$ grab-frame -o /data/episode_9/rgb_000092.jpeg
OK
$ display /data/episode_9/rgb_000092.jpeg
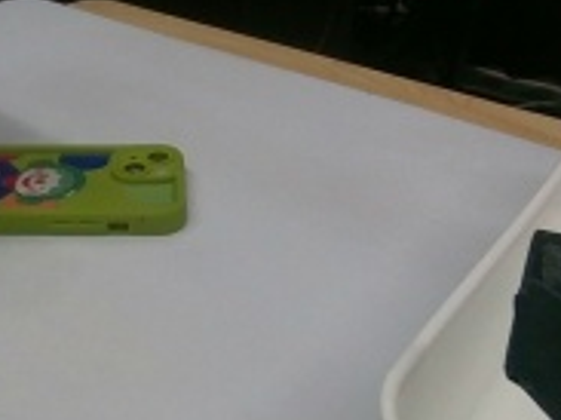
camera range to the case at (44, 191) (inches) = 13.2
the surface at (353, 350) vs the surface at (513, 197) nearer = surface at (353, 350)
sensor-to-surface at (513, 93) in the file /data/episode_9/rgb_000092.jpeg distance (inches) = 87.1
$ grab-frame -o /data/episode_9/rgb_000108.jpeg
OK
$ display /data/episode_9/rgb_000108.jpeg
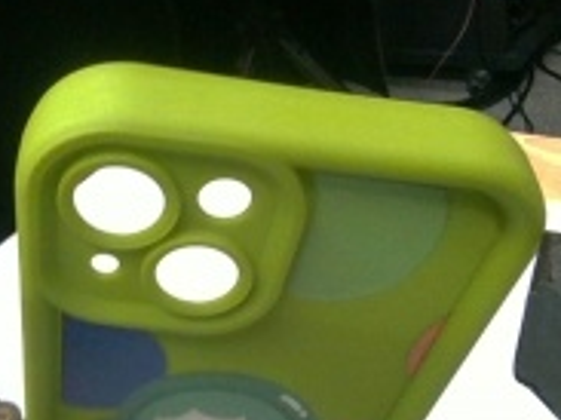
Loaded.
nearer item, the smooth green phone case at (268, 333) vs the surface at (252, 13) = smooth green phone case at (268, 333)
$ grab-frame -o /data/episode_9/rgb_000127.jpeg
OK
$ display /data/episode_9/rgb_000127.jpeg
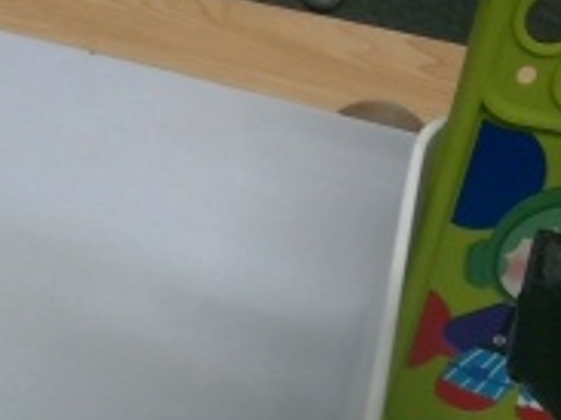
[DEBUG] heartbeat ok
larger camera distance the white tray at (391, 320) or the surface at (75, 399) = surface at (75, 399)
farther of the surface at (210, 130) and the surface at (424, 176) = surface at (210, 130)
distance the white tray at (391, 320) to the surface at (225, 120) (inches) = 7.4
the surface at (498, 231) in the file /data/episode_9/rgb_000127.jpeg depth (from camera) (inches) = 7.6
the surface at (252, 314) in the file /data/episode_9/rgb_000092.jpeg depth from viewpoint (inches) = 11.3
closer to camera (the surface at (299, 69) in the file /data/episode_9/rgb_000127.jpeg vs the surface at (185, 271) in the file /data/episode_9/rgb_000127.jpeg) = surface at (185, 271) in the file /data/episode_9/rgb_000127.jpeg
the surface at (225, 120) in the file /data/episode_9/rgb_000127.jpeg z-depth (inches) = 12.6
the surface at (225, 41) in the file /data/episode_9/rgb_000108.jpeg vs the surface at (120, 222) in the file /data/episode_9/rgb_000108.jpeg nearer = surface at (120, 222) in the file /data/episode_9/rgb_000108.jpeg
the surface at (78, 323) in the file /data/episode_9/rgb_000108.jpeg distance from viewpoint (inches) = 4.4
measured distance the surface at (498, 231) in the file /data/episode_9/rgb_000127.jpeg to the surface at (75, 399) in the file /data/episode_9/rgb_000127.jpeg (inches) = 5.9
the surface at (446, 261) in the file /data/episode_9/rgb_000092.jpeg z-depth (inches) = 13.2
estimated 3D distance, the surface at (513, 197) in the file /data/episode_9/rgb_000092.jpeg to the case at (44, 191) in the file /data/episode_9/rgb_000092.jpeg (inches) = 10.0
